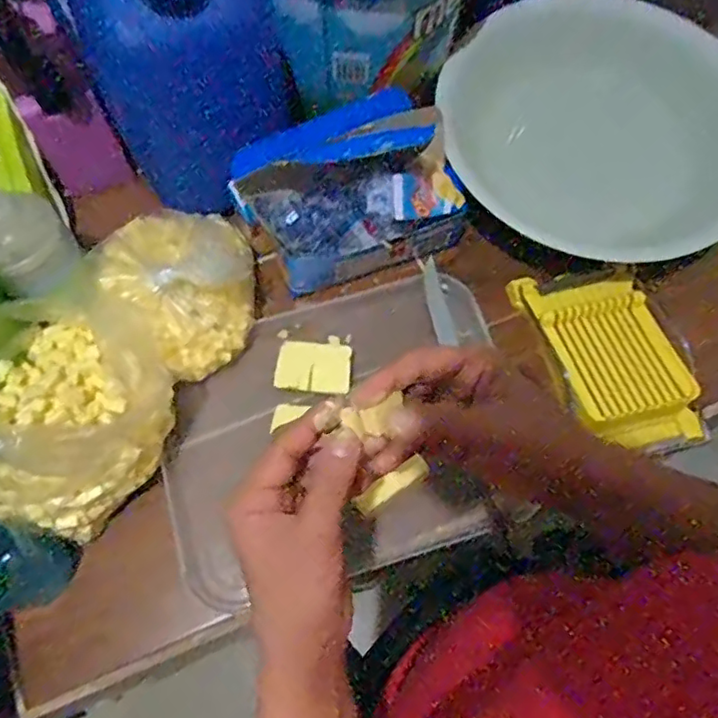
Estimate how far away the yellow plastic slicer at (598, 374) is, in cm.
55.2
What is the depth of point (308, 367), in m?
0.539
